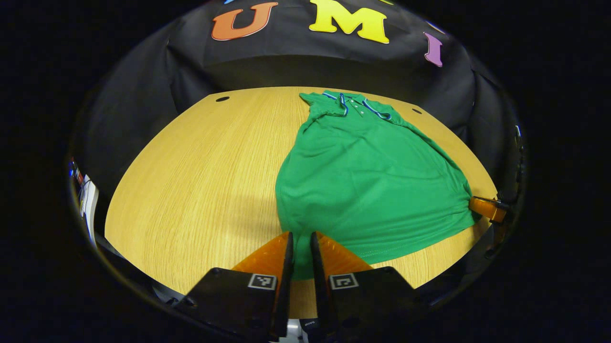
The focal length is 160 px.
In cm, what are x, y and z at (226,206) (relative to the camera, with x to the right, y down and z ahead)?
(-9.4, 4.2, 16.4)

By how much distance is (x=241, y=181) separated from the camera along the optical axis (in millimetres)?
192

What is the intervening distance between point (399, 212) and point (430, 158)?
19.1cm

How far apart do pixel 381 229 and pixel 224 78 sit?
764 millimetres

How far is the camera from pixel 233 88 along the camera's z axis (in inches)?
20.23

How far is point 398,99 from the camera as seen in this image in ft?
1.834

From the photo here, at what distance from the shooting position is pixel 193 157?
0.220m

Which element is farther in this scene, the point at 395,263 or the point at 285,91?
the point at 285,91

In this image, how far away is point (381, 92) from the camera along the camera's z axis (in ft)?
1.781

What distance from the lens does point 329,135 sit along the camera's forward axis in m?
0.266

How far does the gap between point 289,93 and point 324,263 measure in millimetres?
542

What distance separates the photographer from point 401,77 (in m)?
0.443

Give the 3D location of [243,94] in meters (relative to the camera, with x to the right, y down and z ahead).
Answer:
(-0.230, -0.348, 0.467)

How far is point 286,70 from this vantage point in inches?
18.67

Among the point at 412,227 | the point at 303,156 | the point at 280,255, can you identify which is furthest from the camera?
the point at 303,156

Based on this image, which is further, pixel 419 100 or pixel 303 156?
pixel 419 100

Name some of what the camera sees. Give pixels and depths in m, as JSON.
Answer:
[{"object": "green polo shirt", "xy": [363, 176], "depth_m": 0.198}, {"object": "wooden table", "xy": [200, 166], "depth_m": 0.206}]

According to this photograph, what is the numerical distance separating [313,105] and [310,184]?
271mm
